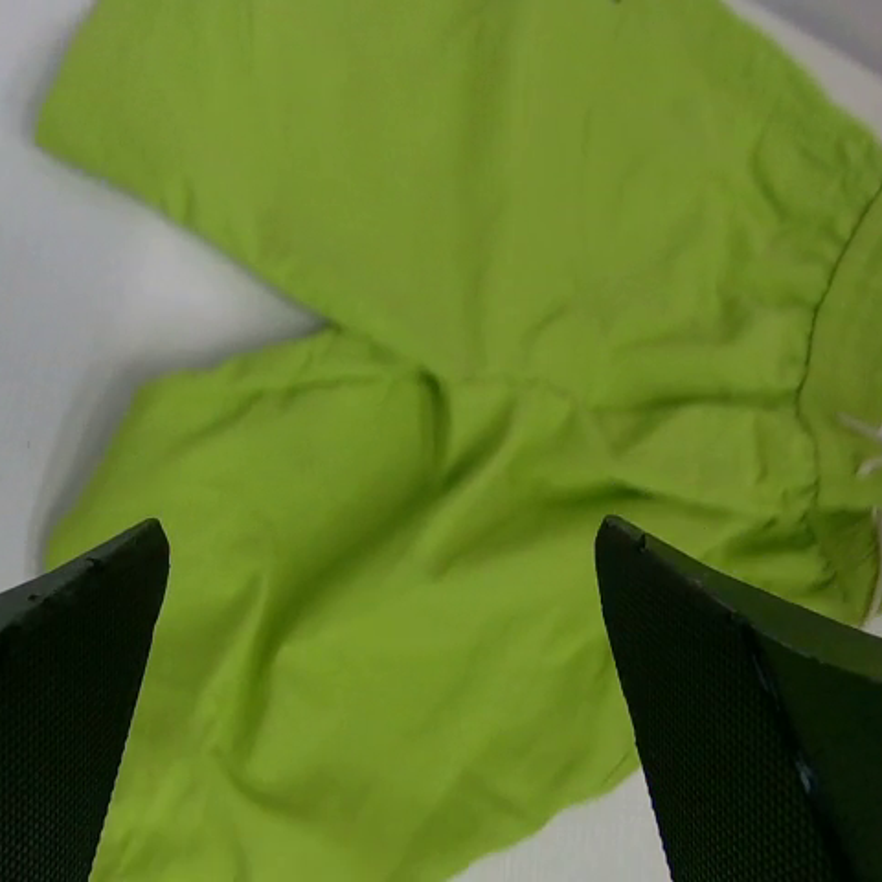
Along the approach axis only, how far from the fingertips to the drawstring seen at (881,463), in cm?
16.9 cm
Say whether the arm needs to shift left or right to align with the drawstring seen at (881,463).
right
